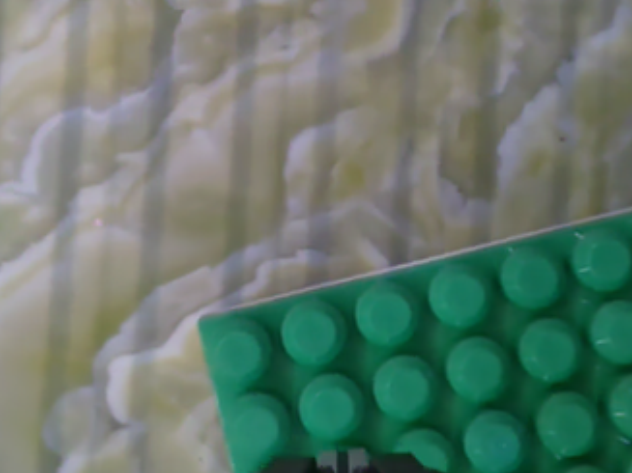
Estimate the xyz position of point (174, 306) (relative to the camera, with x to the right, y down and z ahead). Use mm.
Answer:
(-67, 33, 418)

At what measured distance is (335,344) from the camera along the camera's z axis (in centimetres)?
35.5

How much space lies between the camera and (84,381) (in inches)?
16.39

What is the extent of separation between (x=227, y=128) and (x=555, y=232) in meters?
0.16

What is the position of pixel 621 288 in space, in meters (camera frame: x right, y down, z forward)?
(0.130, 0.022, 0.366)

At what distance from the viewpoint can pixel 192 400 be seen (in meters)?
0.42

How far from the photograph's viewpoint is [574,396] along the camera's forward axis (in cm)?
36.0

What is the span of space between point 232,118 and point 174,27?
0.05 meters

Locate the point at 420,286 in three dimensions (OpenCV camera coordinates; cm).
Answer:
(4.4, 2.1, 36.3)

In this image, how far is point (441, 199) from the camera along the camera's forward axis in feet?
1.38

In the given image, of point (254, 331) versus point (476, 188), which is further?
point (476, 188)

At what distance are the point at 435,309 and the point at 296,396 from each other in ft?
0.22

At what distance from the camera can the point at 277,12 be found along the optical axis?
42.1 cm

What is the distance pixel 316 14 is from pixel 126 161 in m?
0.12

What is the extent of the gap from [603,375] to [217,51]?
0.23 metres

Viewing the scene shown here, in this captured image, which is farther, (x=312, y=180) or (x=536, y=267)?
(x=312, y=180)

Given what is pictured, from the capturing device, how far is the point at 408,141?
421mm

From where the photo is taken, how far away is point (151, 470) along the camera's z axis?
41.6 centimetres

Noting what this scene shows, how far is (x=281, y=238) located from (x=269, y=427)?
10.1cm

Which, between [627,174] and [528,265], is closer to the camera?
[528,265]

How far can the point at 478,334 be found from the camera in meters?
0.36
